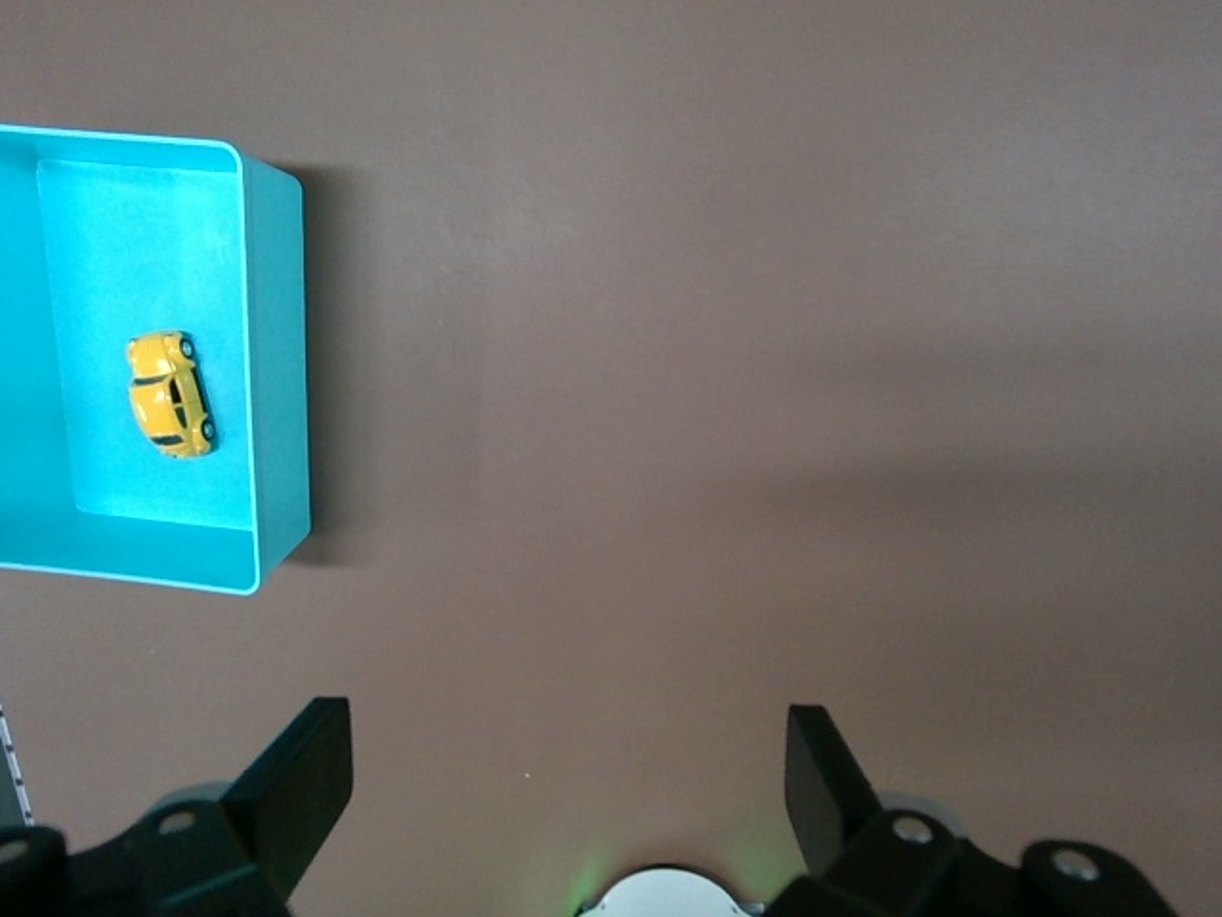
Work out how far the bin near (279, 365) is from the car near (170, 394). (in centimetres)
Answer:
11.0 centimeters.
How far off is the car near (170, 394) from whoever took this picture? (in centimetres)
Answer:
59.4 centimeters.
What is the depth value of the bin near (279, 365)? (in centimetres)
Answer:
56.1 centimeters.
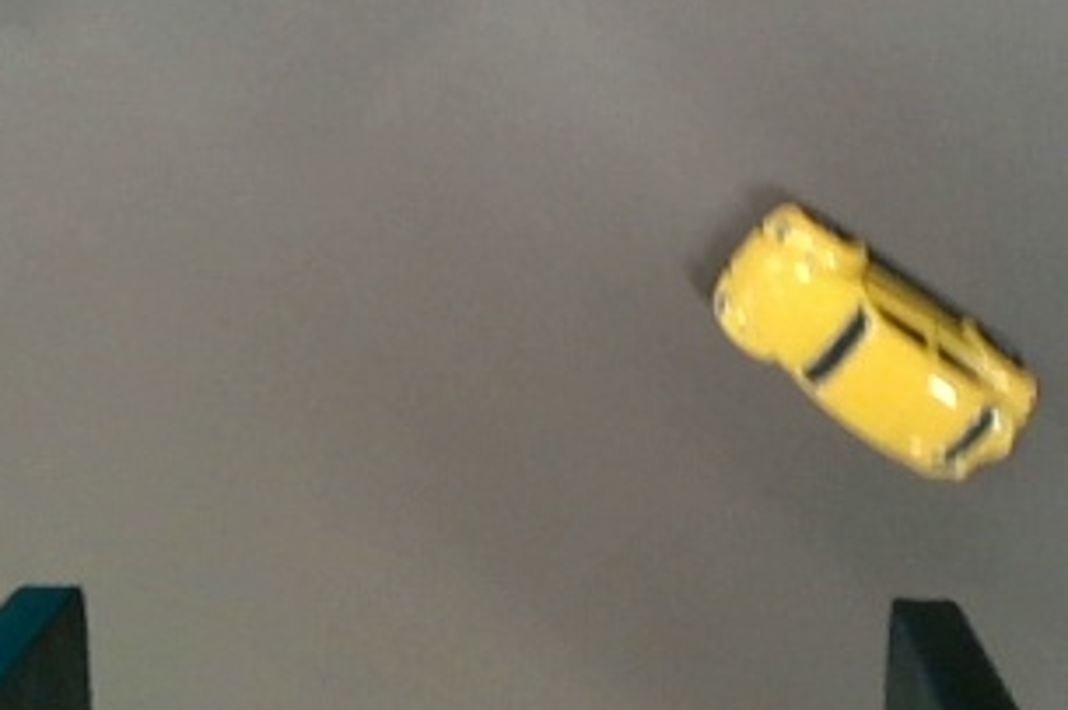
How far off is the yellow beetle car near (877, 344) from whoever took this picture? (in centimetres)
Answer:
41.7 centimeters.
